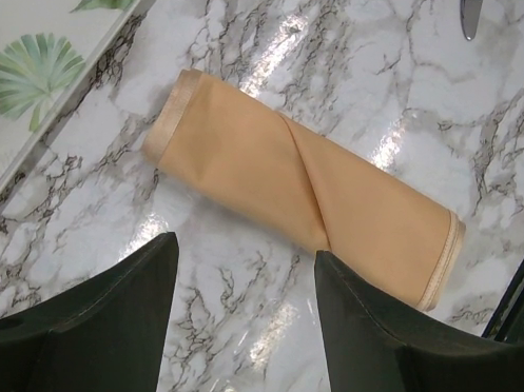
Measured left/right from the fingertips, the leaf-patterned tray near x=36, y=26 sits 6.1in to the left.
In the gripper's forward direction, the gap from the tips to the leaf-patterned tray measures 8.3in.
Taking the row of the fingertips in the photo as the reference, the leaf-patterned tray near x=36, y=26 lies above it.
